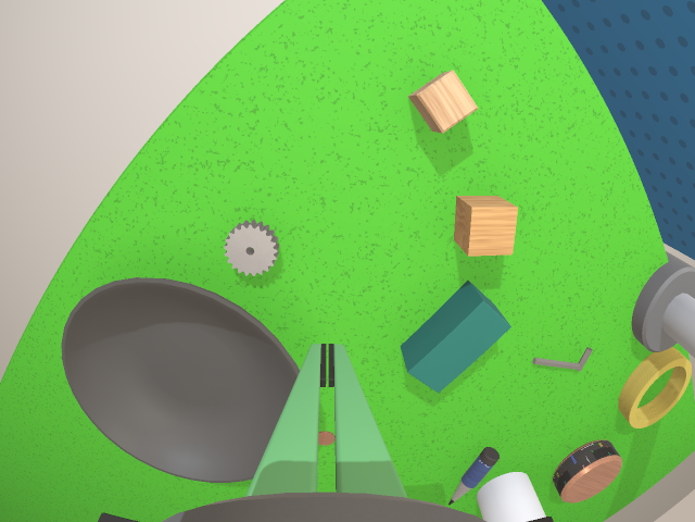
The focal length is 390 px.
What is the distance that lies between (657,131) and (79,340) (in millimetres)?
896

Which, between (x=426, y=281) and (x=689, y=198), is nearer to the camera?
(x=426, y=281)

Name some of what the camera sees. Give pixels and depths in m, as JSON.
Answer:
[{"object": "marker", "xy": [476, 472], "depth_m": 0.328}, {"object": "gear", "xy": [245, 253], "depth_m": 0.239}, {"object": "hex key", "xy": [564, 363], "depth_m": 0.296}, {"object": "bowl", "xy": [177, 376], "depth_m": 0.283}, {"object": "coin", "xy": [326, 438], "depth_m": 0.316}, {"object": "block", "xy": [453, 337], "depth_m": 0.244}]

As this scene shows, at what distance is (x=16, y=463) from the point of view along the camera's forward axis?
0.35m

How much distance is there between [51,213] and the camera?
43.95 inches

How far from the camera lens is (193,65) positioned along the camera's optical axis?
38.65 inches

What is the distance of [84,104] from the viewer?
0.99 m

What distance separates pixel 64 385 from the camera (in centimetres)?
29.3

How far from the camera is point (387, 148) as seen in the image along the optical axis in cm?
23.0

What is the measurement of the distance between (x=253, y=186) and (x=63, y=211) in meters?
1.31

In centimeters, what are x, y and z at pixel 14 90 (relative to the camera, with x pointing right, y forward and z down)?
(-119.5, 93.2, -61.7)

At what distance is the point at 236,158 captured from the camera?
227 mm

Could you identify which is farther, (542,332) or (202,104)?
(542,332)

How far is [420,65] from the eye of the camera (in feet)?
0.69

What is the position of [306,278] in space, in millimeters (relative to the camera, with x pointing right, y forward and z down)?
(-27, 260, 12)

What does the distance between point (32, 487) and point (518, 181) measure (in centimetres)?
72.1

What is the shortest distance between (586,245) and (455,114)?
155 mm
